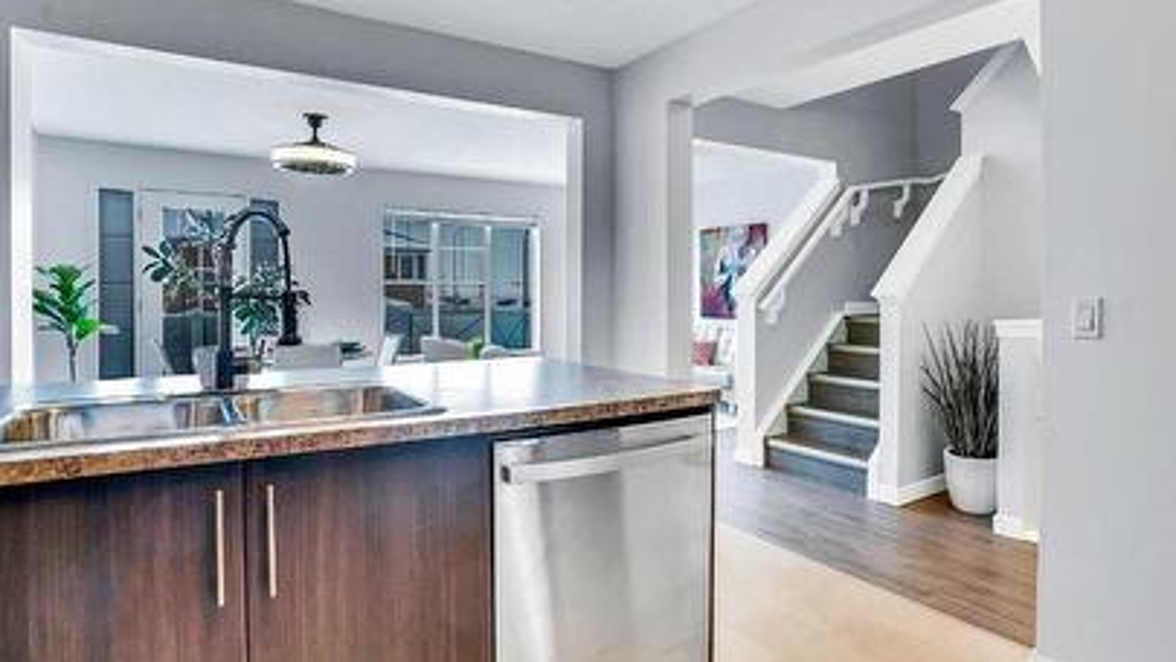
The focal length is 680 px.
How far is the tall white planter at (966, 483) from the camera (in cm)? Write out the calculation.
Edge pixels: (970, 456), (970, 515)
Actual span ≈ 29.3 cm
Apparent span = 515 − 456 = 59 px
Depth = focal length × actual span / apparent span = 680 × 29.3 / 59 = 337.7 cm
